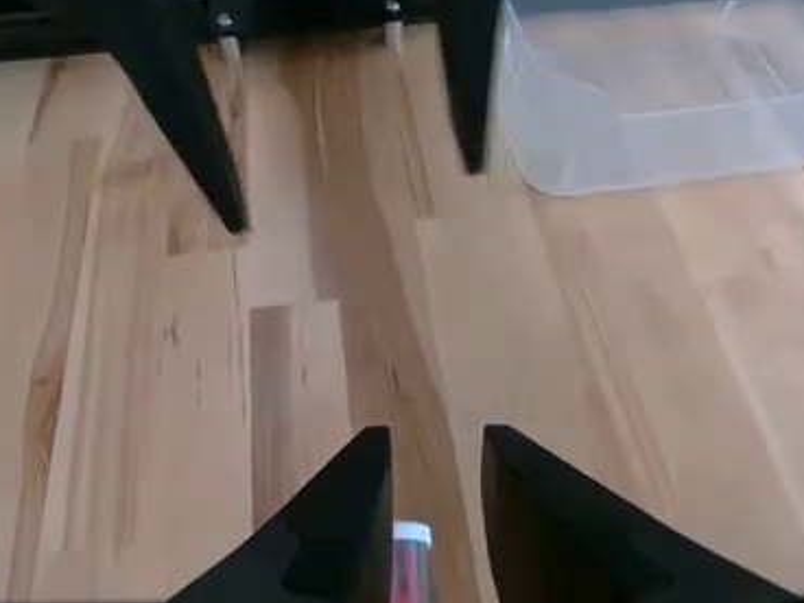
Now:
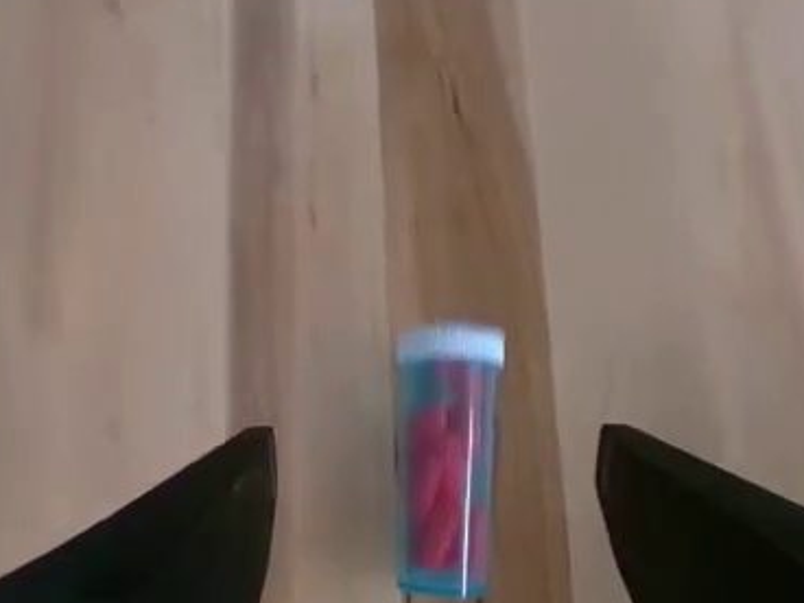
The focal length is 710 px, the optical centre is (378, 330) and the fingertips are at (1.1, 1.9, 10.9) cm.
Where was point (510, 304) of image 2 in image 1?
[436, 506]
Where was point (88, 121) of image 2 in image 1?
[156, 409]
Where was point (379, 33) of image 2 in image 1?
[344, 339]
